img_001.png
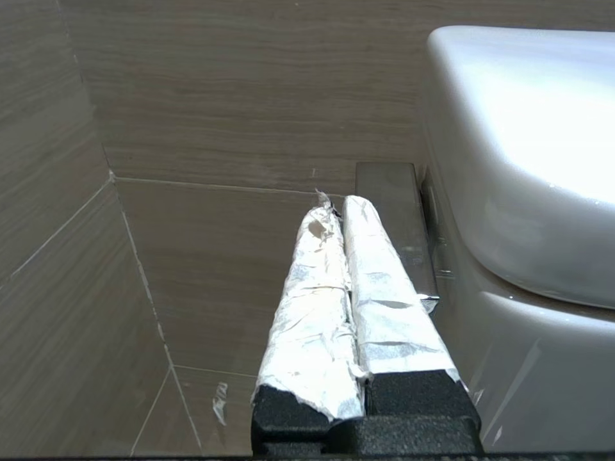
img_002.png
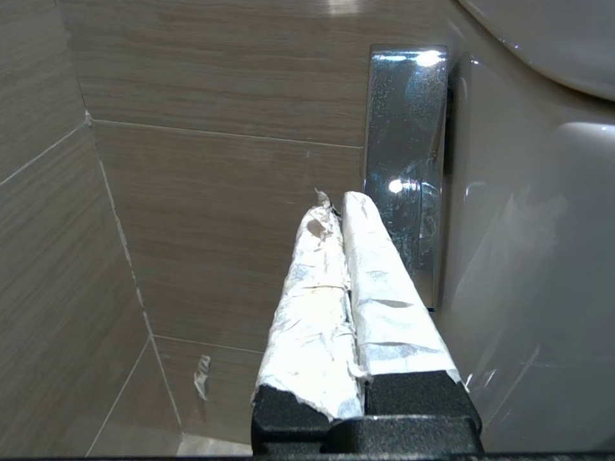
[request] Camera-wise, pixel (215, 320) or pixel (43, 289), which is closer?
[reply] pixel (43, 289)
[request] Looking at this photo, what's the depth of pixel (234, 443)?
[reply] approx. 68.6 centimeters
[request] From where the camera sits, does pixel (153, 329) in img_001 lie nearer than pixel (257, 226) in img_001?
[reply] no
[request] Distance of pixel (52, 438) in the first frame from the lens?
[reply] approx. 37.6 centimeters
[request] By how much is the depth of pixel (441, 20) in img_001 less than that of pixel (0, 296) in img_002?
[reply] 7.5 centimeters
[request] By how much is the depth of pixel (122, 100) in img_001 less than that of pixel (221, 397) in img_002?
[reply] 28.8 centimeters
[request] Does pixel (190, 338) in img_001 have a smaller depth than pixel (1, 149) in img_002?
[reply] no
